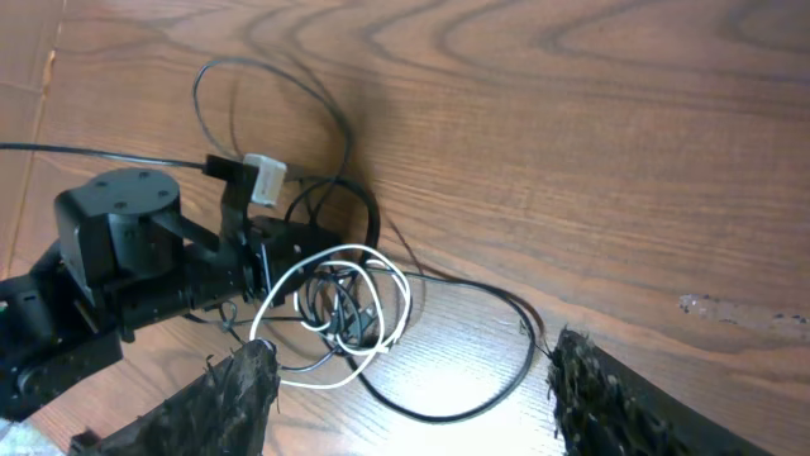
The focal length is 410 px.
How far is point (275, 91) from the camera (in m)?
0.516
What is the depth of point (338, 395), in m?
0.442
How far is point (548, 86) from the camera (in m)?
0.368
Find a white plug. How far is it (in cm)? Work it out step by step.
Position in the image: (271, 166)
Edge pixels: (255, 203), (267, 158)
Size in pixels = sqrt((267 - 255)^2 + (203 - 158)^2) = 47 px
Actual size ≈ 4.1 cm
Depth = focal length * actual size / size in pixels = 410 * 4.1 / 47 = 35.8 cm
